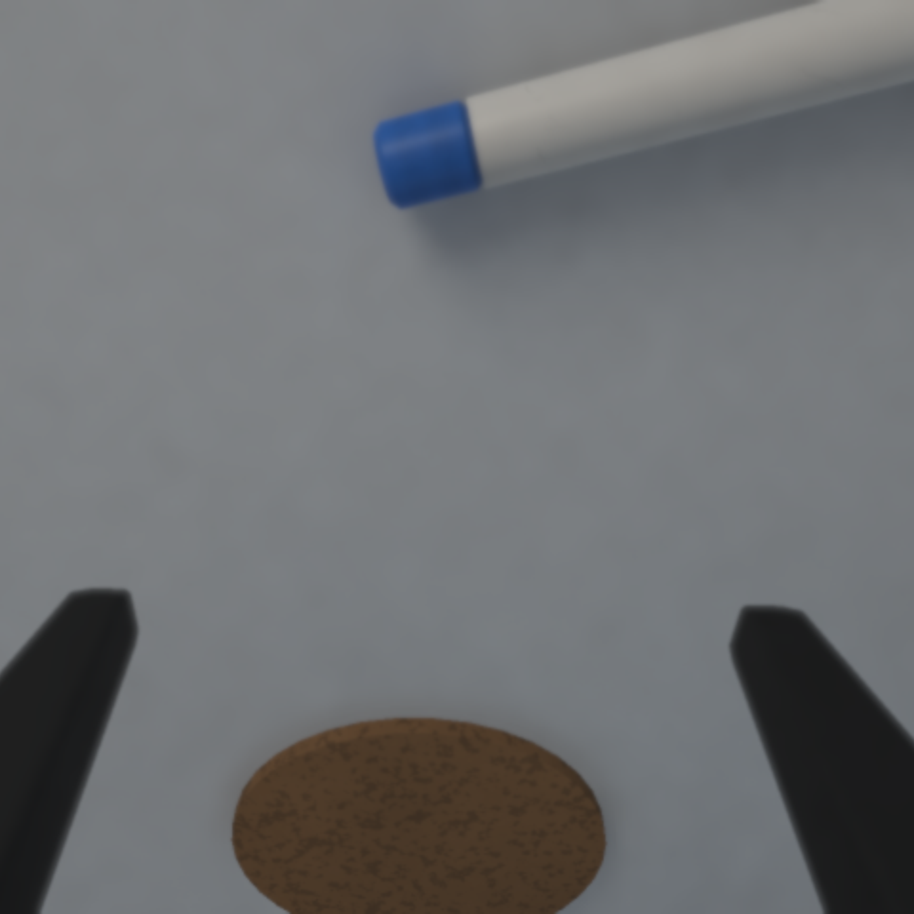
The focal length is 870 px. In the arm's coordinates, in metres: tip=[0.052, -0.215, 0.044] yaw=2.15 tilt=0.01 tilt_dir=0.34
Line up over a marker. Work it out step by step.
Marker: at (682, 90)
Going straight down, the gripper lands at: (432, 378)
Error right in the image: about 0.028 m
Error up in the image: about 0.047 m
Image right, in the arm's axes = (cos(yaw), sin(yaw)) = (cos(2.15), sin(2.15)) = (-0.547, 0.837)
Image up, in the arm's axes = (-sin(yaw), cos(yaw)) = (-0.837, -0.547)
Move = error right * image right + error up * image up = 0.028 * (-0.547, 0.837) + 0.047 * (-0.837, -0.547) = (-0.055, -0.002) m
Target = tip + move = (0.052, -0.215) + (-0.055, -0.002) = (-0.003, -0.217) m
Distance to move = sqrt((-0.055)^2 + (-0.002)^2) = 0.055 m
Lined up before the move (within 0.02 m)? 0.055 >= 0.02, so no
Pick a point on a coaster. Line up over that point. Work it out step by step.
Coaster: at (417, 823)
Going straight down, the gripper lands at: (432, 378)
Error right in the image: about 0.000 m
Error up in the image: about -0.117 m
Image right, in the arm's axes = (cos(yaw), sin(yaw)) = (cos(2.15), sin(2.15)) = (-0.547, 0.837)
Image up, in the arm's axes = (-sin(yaw), cos(yaw)) = (-0.837, -0.547)
Move = error right * image right + error up * image up = 0.000 * (-0.547, 0.837) + (-0.117) * (-0.837, -0.547) = (0.098, 0.064) m
Target = tip + move = (0.052, -0.215) + (0.098, 0.064) = (0.150, -0.151) m
Distance to move = sqrt(0.098^2 + 0.064^2) = 0.117 m
Lined up before the move (within 0.02 m)? 0.117 >= 0.02, so no
